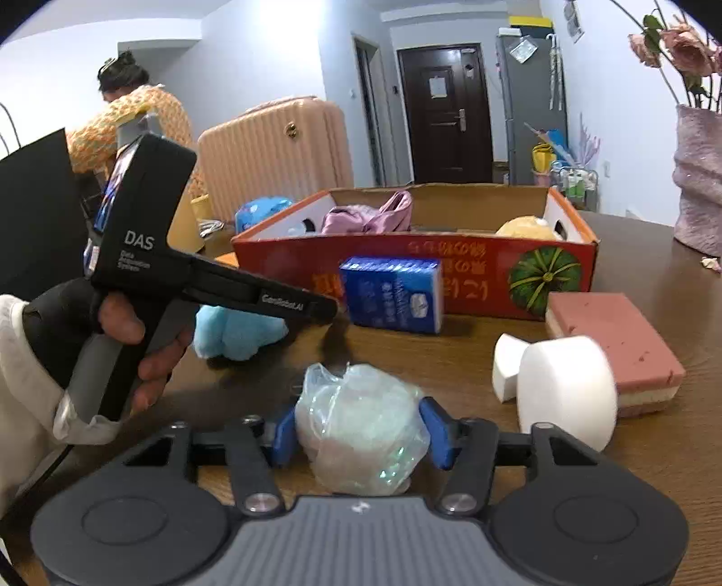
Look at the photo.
[request] Tell me by how much point (575,320) is farther from the camera than the bag at pixel (361,428). In inches, please.
[reply] 2.8
[request] How far into the scene is the box at pixel (451,266), counting from the camera (inches)?
[reply] 9.8
[request] how much behind point (535,313) is point (377,159)
In inches, please.
[reply] 124.3
[request] Find the depth of point (114,252). In inches, please.
[reply] 5.0
[request] Hey, which is nearer the camera, point (273,312) or point (129,324)?
[reply] point (129,324)
[request] Could you estimate how far point (202,87) is from the camera (inches)?
[reply] 99.5
